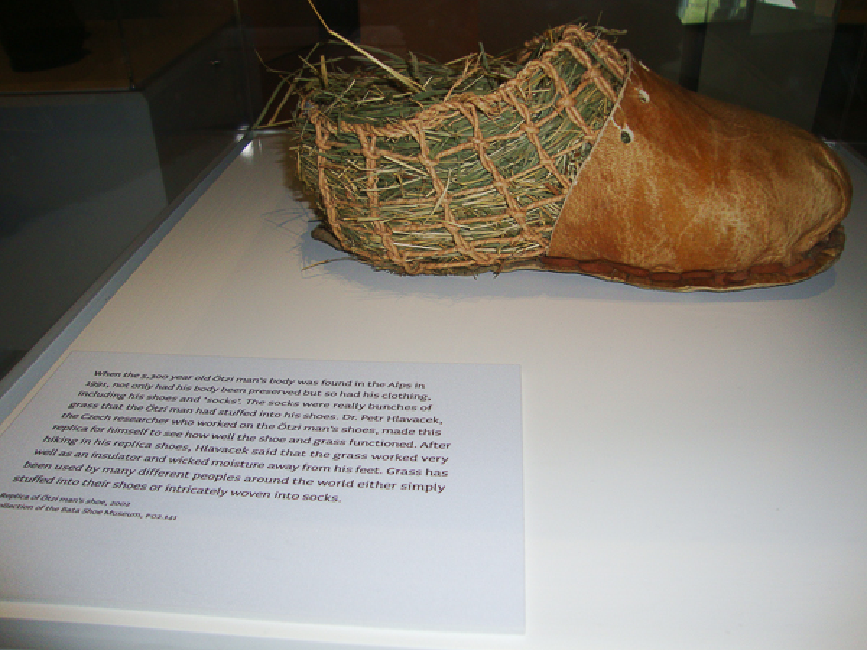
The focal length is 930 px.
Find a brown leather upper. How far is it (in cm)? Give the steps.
Location: (698, 185)
Opposite edges: (574, 185), (848, 188)
Span in the image = √((848 - 574)² + (188 - 185)²) = 274 px
Real span ≈ 14.9 cm
Distance = focal length × real span / span in the image = 930 × 14.9 / 274 = 50.6 cm
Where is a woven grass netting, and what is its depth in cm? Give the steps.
Location: (454, 149)
Opposite edges: (312, 189), (613, 103)
Span in the image = √((613 - 312)² + (189 - 103)²) = 313 px
Real span ≈ 17.1 cm
Distance = focal length × real span / span in the image = 930 × 17.1 / 313 = 50.8 cm
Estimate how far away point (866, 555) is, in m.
0.39
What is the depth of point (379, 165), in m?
0.51
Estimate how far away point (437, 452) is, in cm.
42.7
